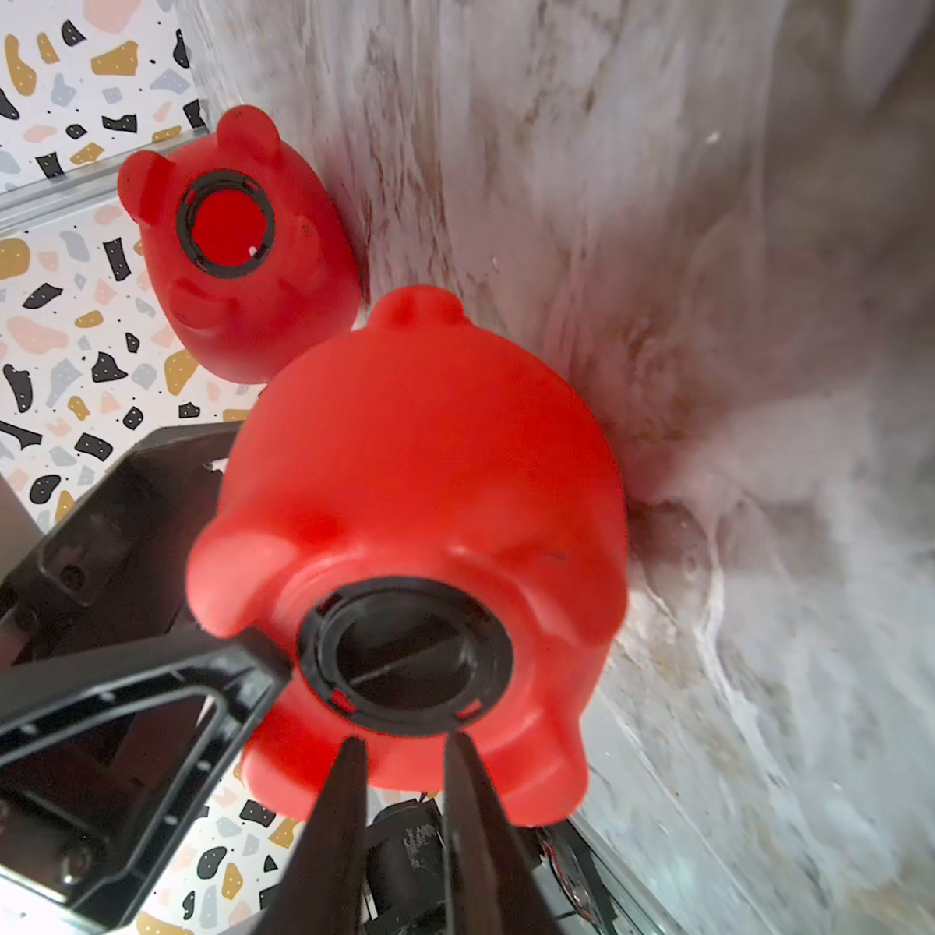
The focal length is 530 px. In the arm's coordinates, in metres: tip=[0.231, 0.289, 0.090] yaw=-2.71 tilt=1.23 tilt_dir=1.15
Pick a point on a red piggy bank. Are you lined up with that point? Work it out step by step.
Red piggy bank: at (413, 540)
Spot straight below the gripper: (547, 684)
Gap right in the picture ≈ -0.029 m
Gap up in the picture ≈ 0.024 m
Picture right, in the arm's axes = (cos(yaw), sin(yaw)) = (cos(-2.71), sin(-2.71)) = (-0.908, -0.418)
Picture up, in the arm's axes = (-sin(yaw), cos(yaw)) = (0.418, -0.908)
Move = gap right · picture right + gap up · picture up = -0.029 · (-0.908, -0.418) + 0.024 · (0.418, -0.908) = (0.036, -0.010) m
Target = tip + move = (0.231, 0.289) + (0.036, -0.010) = (0.267, 0.279) m
Distance to move = √(0.036² + (-0.010)²) = 0.037 m
Lined up (within 0.02 m)? 0.037 ≥ 0.02, so no
